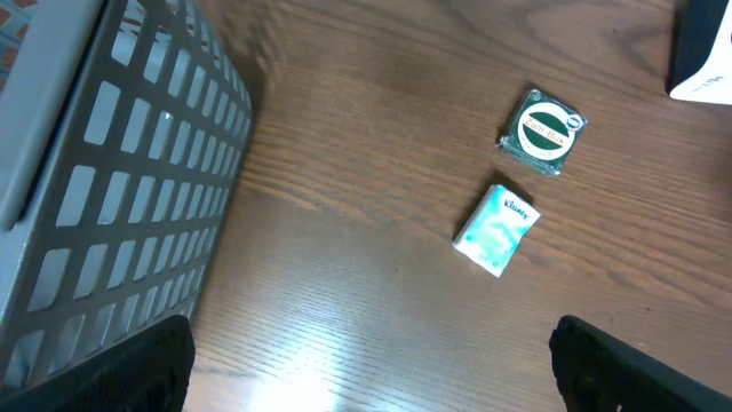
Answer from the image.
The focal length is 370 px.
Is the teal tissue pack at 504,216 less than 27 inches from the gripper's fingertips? yes
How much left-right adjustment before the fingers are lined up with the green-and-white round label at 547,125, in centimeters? right: 17.2
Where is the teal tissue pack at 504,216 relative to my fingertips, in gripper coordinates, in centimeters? right: 12.7, down: 8.9, forward: 23.8
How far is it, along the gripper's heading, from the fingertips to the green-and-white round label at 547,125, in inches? 11.2
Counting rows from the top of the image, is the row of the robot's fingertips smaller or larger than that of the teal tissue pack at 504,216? larger
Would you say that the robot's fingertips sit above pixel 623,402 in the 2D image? yes
